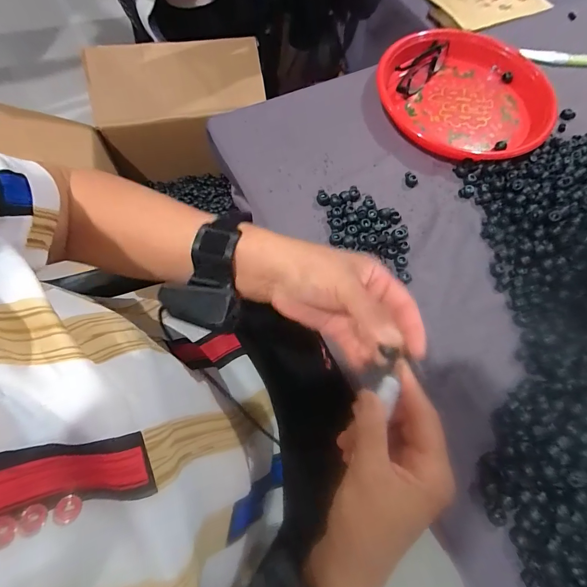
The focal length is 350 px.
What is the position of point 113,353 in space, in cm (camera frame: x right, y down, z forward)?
(-10.7, 3.6, 20.9)

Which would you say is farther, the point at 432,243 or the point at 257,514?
the point at 432,243

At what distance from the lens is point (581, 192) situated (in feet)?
1.377

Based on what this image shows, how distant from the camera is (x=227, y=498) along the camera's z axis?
0.286 meters

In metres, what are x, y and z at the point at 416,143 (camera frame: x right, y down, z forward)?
(0.175, -0.213, 0.494)

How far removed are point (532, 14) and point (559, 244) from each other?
56.3 centimetres

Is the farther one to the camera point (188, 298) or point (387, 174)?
point (387, 174)

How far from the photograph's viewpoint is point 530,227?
1.369 feet

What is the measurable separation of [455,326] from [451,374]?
0.187 ft

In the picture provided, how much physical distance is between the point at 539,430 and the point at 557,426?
1.6 cm

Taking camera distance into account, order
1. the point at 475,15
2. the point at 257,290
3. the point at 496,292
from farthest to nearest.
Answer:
the point at 475,15
the point at 496,292
the point at 257,290

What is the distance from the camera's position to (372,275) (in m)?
0.275

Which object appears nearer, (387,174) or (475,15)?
(387,174)

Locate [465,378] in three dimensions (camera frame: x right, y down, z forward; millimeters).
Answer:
(182, 90, 368)

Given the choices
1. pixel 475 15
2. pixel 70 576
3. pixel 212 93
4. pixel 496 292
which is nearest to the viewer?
pixel 70 576

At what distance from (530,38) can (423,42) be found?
0.867ft

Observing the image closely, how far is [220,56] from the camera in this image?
0.815 metres

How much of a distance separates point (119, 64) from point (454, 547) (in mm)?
1037

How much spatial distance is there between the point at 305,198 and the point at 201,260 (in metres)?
0.212

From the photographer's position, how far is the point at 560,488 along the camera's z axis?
31.0cm

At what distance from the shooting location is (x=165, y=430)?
222mm

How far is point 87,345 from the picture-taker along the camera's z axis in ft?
0.664

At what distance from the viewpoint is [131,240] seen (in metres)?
0.303
